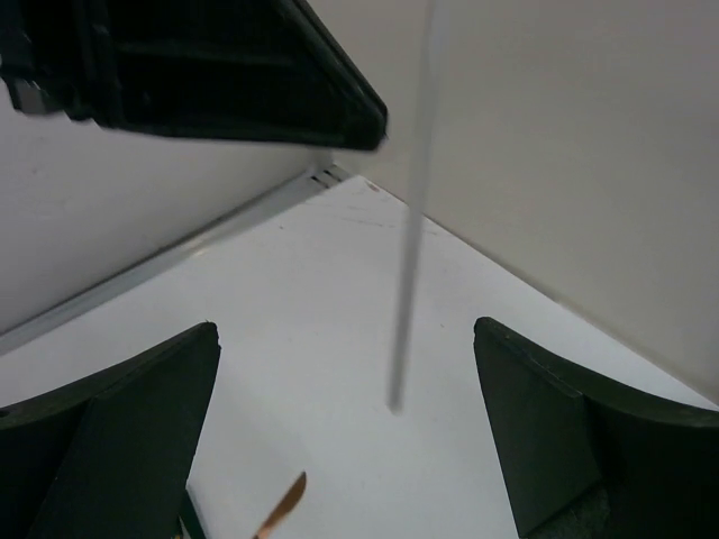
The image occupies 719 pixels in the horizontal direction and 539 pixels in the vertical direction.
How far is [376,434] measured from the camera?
47.1cm

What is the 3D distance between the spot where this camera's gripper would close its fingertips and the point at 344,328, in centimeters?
43.3

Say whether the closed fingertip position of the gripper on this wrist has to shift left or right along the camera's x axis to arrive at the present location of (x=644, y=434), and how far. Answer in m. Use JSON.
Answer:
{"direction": "right", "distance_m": 0.043}

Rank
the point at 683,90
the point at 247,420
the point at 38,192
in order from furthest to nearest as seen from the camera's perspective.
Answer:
1. the point at 38,192
2. the point at 247,420
3. the point at 683,90

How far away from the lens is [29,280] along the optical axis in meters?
0.701

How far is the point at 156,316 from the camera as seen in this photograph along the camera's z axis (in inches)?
24.78

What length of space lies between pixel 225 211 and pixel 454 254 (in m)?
0.461

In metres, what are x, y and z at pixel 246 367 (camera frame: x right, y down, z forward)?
(-0.143, 0.118, 0.549)

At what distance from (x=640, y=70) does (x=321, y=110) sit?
1.119 ft

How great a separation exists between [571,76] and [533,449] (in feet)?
1.337

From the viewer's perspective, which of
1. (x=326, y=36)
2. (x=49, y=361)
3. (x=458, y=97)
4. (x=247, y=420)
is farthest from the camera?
(x=49, y=361)

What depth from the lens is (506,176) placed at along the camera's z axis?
1.757 feet

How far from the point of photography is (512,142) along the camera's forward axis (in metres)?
0.499

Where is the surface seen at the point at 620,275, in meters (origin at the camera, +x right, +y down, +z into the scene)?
(0.279, 0.004, 0.475)

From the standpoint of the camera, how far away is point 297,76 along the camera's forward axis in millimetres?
134

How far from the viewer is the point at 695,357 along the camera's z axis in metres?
0.452

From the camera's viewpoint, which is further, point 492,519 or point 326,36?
point 492,519

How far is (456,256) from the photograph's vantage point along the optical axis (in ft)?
2.130

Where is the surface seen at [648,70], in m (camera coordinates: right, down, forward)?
(0.229, -0.162, 0.351)

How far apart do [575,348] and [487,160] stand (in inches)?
9.84

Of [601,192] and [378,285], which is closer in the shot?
[601,192]

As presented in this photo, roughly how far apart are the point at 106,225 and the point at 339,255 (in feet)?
1.306

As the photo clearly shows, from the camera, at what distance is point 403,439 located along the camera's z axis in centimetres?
46.4

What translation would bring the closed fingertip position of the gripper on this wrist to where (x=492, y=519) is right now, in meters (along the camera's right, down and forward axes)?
(0.124, 0.207, 0.253)

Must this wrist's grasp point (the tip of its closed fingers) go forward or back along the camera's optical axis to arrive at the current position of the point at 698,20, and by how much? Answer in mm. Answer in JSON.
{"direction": "forward", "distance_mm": 161}

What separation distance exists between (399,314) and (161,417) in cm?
48.7
